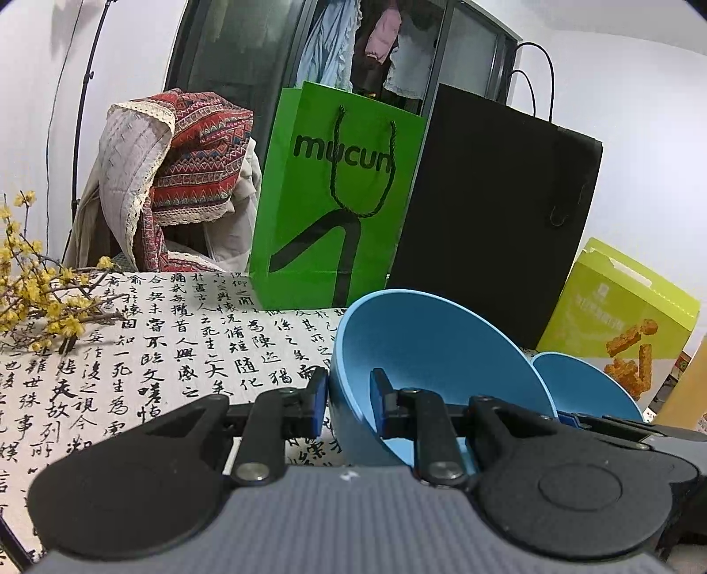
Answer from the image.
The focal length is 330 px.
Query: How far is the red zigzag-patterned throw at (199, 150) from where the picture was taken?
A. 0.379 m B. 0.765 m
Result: B
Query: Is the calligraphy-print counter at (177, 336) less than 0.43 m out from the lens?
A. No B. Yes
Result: B
